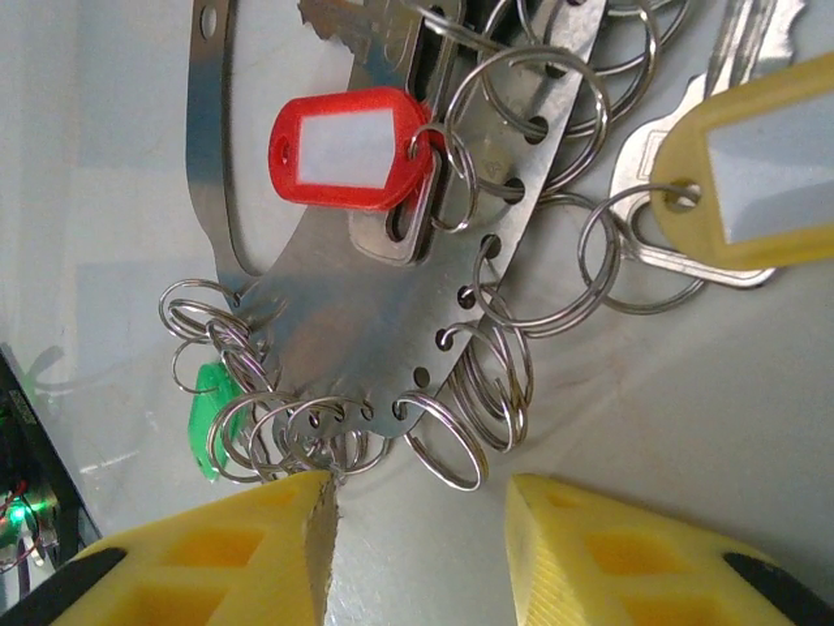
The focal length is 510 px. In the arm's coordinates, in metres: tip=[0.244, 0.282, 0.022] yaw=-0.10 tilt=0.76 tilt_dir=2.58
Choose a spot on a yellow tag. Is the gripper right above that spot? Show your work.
Yellow tag: pixel (762, 171)
Going straight down, the gripper lands at: (452, 478)
Offset right in the image: about 0.047 m
Offset up in the image: about 0.055 m
Image right, in the arm's axes = (cos(yaw), sin(yaw)) = (cos(-0.10), sin(-0.10)) = (0.995, -0.100)
Image up, in the arm's axes = (-sin(yaw), cos(yaw)) = (0.100, 0.995)
Move = offset right * image right + offset up * image up = 0.047 * (0.995, -0.100) + 0.055 * (0.100, 0.995) = (0.052, 0.050) m
Target = tip + move = (0.244, 0.282) + (0.052, 0.050) = (0.296, 0.332) m
Length of the move = sqrt(0.052^2 + 0.050^2) = 0.072 m
Lined up (within 0.02 m)? 0.072 >= 0.02, so no
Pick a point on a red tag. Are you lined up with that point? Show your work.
Red tag: pixel (349, 149)
Going straight down, the gripper lands at: (452, 478)
Offset right in the image: about -0.020 m
Offset up in the image: about 0.063 m
Image right, in the arm's axes = (cos(yaw), sin(yaw)) = (cos(-0.10), sin(-0.10)) = (0.995, -0.100)
Image up, in the arm's axes = (-sin(yaw), cos(yaw)) = (0.100, 0.995)
Move = offset right * image right + offset up * image up = -0.020 * (0.995, -0.100) + 0.063 * (0.100, 0.995) = (-0.014, 0.065) m
Target = tip + move = (0.244, 0.282) + (-0.014, 0.065) = (0.230, 0.347) m
Length of the move = sqrt((-0.014)^2 + 0.065^2) = 0.066 m
Lined up (within 0.02 m)? 0.066 >= 0.02, so no
